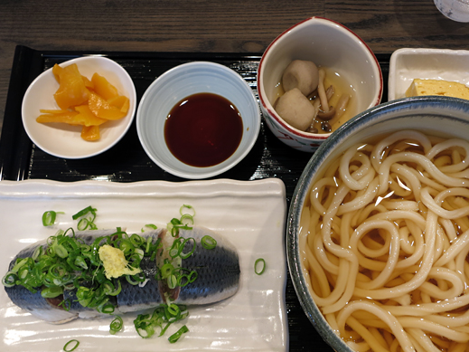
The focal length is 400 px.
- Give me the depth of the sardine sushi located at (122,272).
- 25.8 cm
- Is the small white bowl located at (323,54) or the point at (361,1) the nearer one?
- the small white bowl located at (323,54)
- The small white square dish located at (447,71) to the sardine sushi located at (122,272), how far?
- 28.0 cm
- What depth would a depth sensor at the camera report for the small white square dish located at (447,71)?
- 30.6 cm
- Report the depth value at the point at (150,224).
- 29.4 cm
